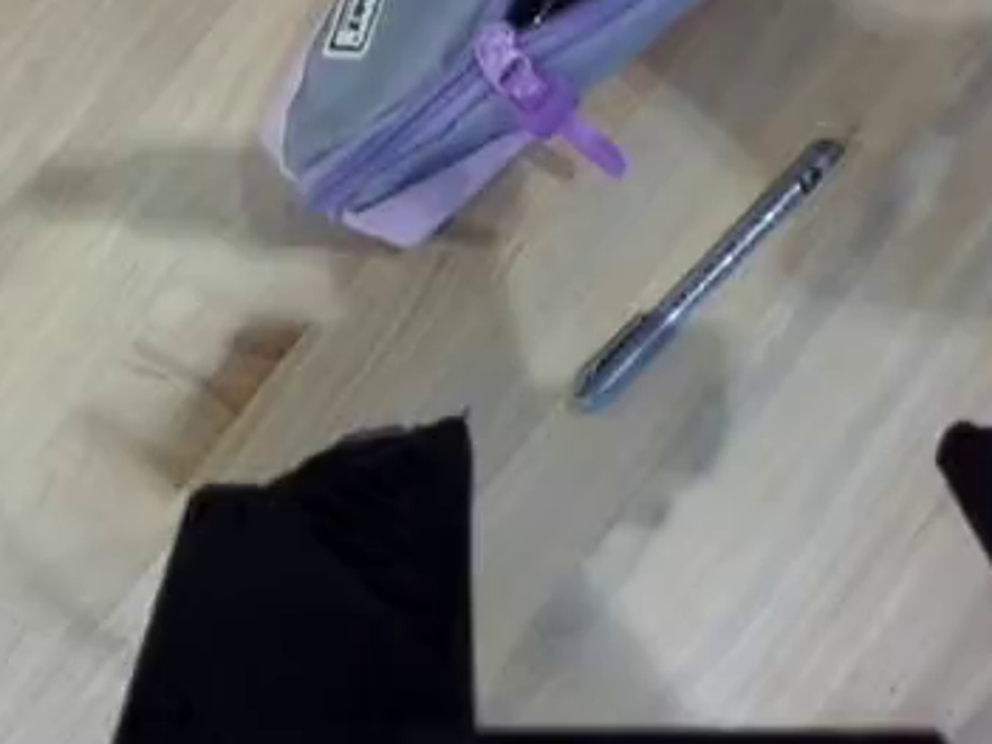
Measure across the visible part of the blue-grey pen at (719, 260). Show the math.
Actual size ≈ 14.3 cm
Edge pixels: (577, 403), (837, 143)
Size in pixels = √((837 - 577)² + (403 - 143)²) = 368 px
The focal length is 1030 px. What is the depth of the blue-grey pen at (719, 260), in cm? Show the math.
Distance from the camera = focal length × actual size / size in pixels = 1030 × 14.3 / 368 = 40.0 cm
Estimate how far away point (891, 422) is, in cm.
42.2
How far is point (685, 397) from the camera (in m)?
0.405
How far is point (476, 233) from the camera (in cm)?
38.6
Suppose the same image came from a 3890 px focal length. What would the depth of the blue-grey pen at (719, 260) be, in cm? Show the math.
Distance from the camera = focal length × actual size / size in pixels = 3890 × 14.3 / 368 = 151.2 cm
